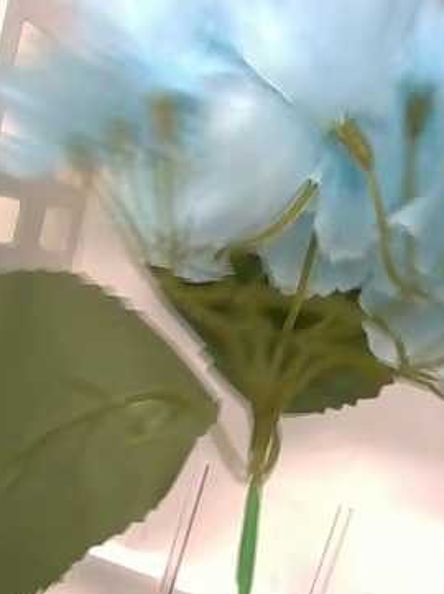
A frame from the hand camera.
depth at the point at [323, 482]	26.1 centimeters
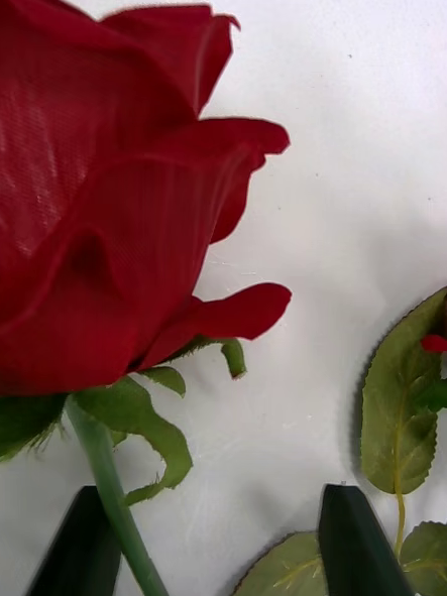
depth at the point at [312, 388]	14.0 centimeters
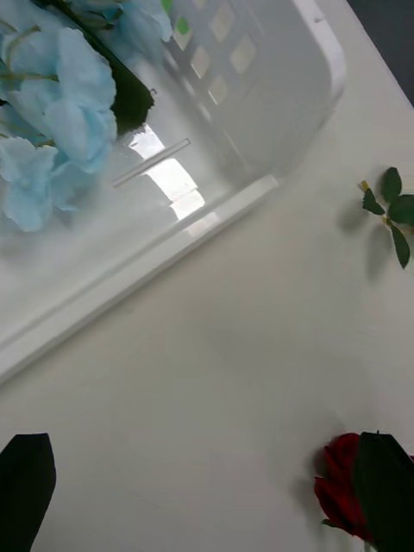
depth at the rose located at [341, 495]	26.2 centimeters
